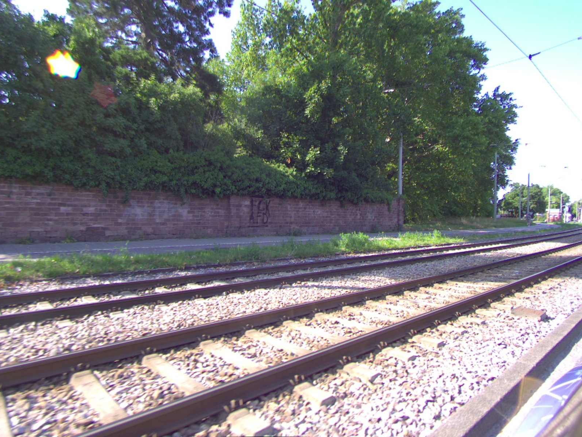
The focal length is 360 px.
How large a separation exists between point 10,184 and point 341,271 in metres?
10.7

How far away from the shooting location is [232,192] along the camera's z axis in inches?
650

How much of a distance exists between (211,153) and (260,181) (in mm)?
3013

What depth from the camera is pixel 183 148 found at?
15829mm

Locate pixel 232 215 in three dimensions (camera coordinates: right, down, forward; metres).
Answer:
(-2.76, -0.13, 16.79)

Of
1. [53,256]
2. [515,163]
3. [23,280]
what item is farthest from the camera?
[515,163]

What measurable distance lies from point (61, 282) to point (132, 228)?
23.2ft

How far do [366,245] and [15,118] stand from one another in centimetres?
1300

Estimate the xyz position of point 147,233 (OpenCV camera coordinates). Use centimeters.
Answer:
(-575, 60, 1407)

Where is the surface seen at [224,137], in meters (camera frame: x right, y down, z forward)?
(-3.19, -3.69, 16.98)

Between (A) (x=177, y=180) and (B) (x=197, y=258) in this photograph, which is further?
(A) (x=177, y=180)

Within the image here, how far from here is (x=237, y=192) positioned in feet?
54.8

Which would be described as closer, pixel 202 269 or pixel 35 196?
pixel 202 269

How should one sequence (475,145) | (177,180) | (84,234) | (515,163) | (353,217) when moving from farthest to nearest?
(515,163)
(475,145)
(353,217)
(177,180)
(84,234)

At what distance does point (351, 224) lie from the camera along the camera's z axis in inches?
886

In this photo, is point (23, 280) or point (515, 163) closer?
point (23, 280)

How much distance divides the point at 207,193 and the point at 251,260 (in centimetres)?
649

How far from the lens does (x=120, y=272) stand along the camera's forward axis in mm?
7838

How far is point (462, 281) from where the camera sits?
330 inches

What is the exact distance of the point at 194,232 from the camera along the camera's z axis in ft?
50.5

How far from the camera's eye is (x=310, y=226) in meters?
20.5

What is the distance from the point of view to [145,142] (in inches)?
554

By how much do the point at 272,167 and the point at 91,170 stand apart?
8500 millimetres
